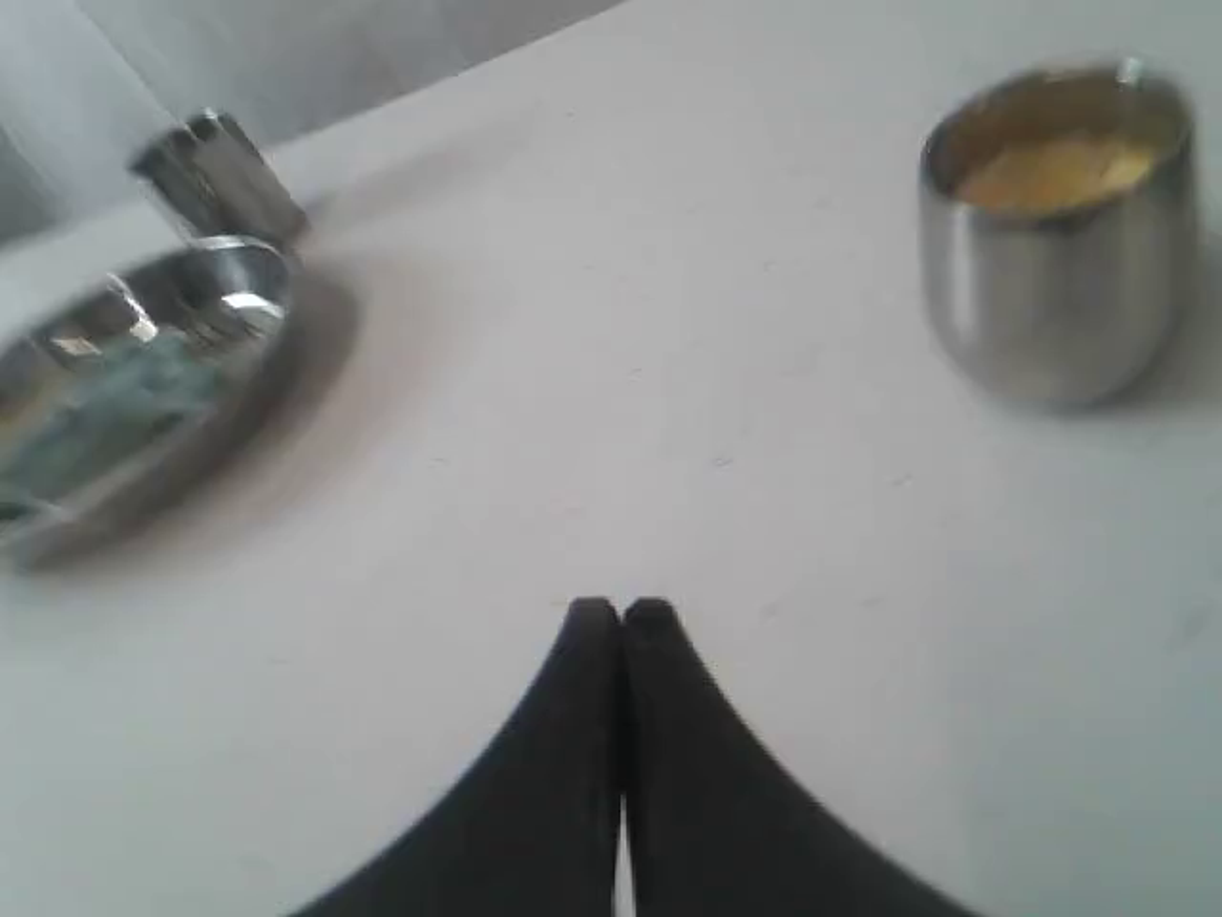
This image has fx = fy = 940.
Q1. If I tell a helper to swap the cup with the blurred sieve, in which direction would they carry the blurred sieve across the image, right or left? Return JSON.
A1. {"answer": "right"}

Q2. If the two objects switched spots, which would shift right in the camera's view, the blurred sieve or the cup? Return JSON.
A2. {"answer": "the blurred sieve"}

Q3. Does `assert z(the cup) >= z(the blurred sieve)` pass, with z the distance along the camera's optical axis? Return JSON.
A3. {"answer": "no"}

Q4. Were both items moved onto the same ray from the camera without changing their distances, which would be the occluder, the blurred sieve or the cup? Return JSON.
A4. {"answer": "the cup"}

